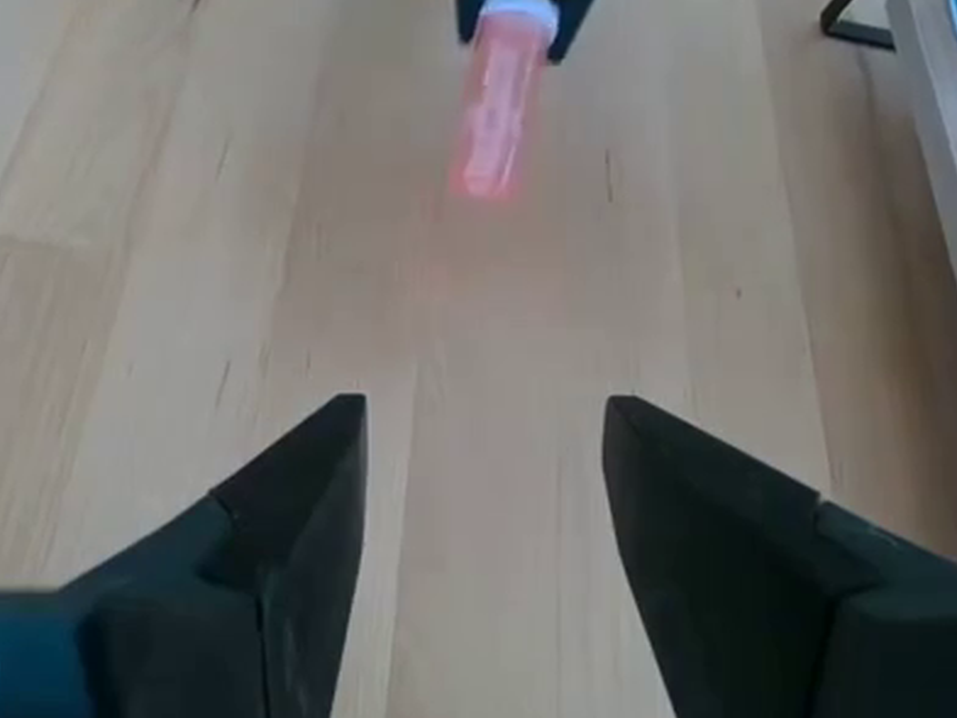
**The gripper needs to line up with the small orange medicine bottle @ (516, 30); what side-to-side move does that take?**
Right: 0.023 m.

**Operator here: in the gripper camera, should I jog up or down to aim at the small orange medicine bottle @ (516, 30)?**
Up.

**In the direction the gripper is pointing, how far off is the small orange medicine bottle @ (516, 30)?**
0.162 m.

